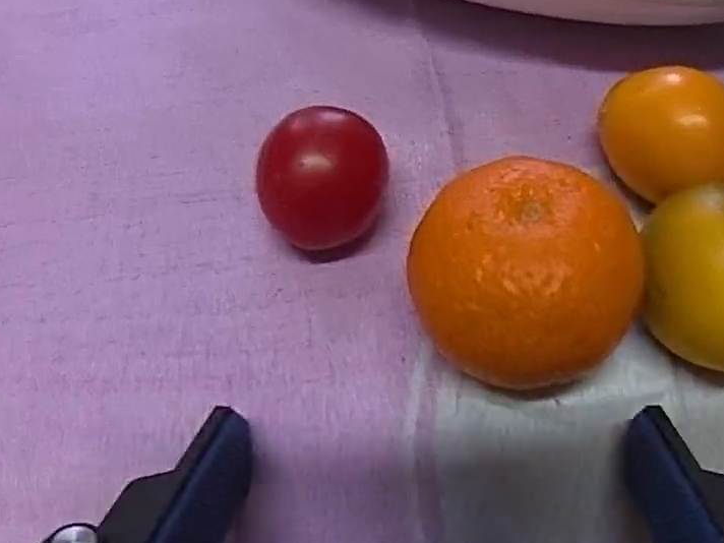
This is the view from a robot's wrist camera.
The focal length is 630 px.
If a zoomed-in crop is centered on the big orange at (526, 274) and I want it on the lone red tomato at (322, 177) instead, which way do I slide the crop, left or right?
Left
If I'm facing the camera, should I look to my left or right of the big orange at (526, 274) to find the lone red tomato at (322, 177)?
Right
